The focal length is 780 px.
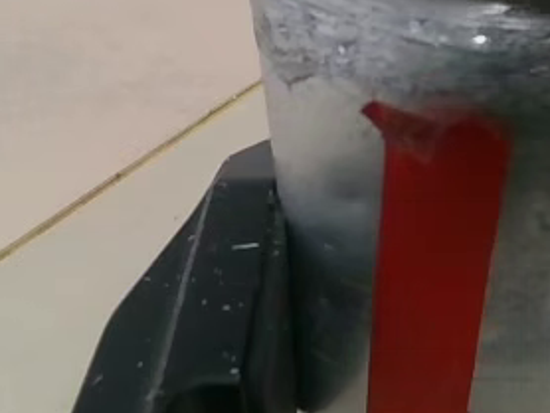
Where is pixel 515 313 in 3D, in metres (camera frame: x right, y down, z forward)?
(0.020, 0.009, 0.064)

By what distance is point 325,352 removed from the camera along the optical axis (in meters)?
0.077

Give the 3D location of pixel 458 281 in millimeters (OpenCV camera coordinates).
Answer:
(15, 6, 62)

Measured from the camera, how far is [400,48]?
0.179 ft

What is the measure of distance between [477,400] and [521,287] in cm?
1.4

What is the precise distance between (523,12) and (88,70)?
1.356 ft

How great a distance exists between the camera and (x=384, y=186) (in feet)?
0.199

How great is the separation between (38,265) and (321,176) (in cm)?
24.4

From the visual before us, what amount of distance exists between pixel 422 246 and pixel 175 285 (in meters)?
0.021

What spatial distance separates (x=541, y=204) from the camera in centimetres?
5.8

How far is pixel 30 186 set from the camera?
0.339m

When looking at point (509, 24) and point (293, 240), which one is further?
point (293, 240)

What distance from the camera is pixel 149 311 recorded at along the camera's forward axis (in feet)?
0.221

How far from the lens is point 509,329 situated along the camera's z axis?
0.065 metres

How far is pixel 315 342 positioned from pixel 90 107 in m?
0.341

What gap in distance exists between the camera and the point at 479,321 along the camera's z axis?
0.065 meters

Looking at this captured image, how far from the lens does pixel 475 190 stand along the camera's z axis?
5.8cm

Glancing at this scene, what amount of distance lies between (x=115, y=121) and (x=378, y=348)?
32.8cm

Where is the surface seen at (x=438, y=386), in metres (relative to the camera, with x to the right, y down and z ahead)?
(0.015, 0.016, 0.070)
